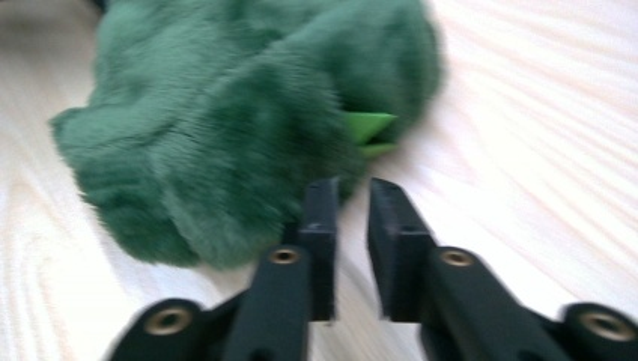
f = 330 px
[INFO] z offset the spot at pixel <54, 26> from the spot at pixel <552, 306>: 12cm.
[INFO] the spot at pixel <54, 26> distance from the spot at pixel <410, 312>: 30cm.
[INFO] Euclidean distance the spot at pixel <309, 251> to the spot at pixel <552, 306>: 10cm.
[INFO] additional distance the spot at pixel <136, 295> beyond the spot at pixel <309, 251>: 6cm.
